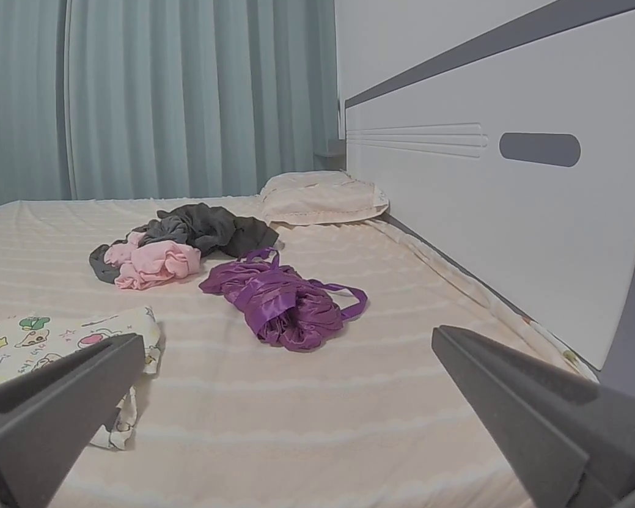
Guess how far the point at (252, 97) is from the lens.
1.65 metres
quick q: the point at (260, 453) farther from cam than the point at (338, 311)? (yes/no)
no
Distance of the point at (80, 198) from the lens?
1.68 metres
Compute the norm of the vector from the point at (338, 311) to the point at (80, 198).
1.98 metres
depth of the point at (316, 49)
1.62 metres
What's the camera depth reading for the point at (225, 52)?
1.52 metres
